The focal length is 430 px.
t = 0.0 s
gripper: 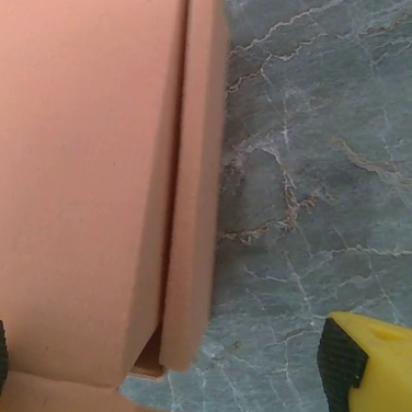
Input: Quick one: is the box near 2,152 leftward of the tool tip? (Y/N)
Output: Y
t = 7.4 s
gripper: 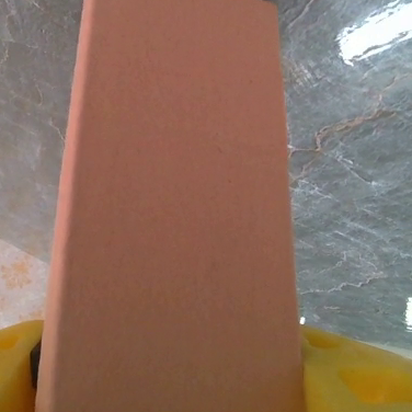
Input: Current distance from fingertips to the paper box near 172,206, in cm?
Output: About 3.8 cm
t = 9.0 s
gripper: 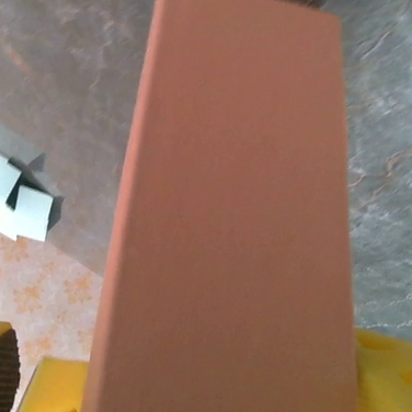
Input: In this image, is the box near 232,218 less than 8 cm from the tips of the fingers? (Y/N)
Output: Y
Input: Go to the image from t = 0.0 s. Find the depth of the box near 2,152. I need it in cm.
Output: About 11.5 cm
